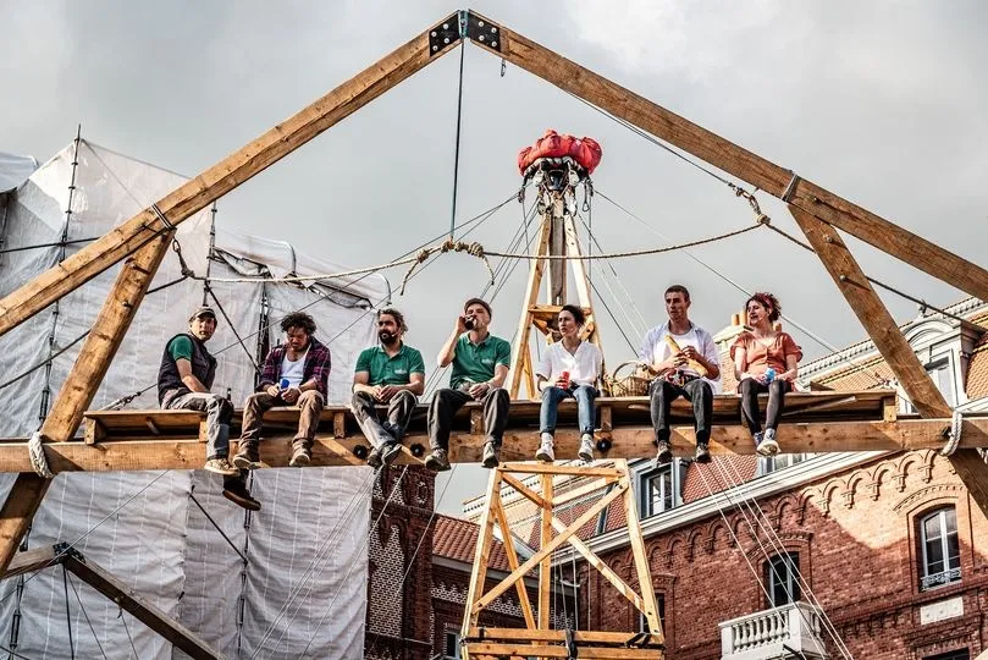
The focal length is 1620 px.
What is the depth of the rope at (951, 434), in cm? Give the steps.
Endpoints: (961, 412), (946, 457)
Physical size: about 36.5 cm
Apparent size = sqrt((961 - 946)^2 + (457 - 412)^2) = 47 px
Depth = focal length * physical size / apparent size = 1620 * 36.5 / 47 = 1258.1 cm
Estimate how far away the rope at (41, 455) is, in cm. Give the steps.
Endpoints: (34, 431), (48, 479)
Physical size: about 39.2 cm
Apparent size = sqrt((48 - 34)^2 + (479 - 431)^2) = 50 px
Depth = focal length * physical size / apparent size = 1620 * 39.2 / 50 = 1270.1 cm
